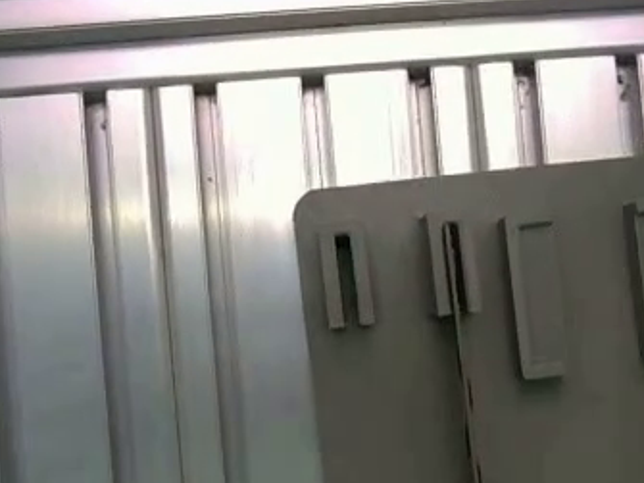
Going straight from the gray holder plate near (623, 443) to point (85, 305) covers 8.0 in.
The camera sees point (325, 52) at a depth of 11.4 in.
The camera is separated from the gray holder plate near (623, 443) by 10.4 in.
Point (568, 268) appears at a camera distance of 10.6 in.
From the look of it, point (395, 356) is 10.7 in from the camera.
From the lens, point (241, 433) is about 11.0 in away.
